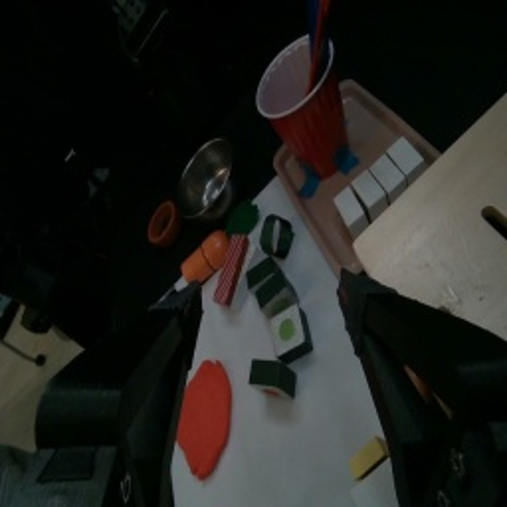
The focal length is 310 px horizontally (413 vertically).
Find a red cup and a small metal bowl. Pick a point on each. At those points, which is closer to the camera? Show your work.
Red cup: at (311, 125), depth ≈ 35.2 cm
Small metal bowl: at (204, 189), depth ≈ 55.2 cm
Compare the depths: 35.2 < 55.2
Answer: red cup
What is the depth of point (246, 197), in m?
0.497
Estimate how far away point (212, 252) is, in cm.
44.9
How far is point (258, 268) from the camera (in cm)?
37.2
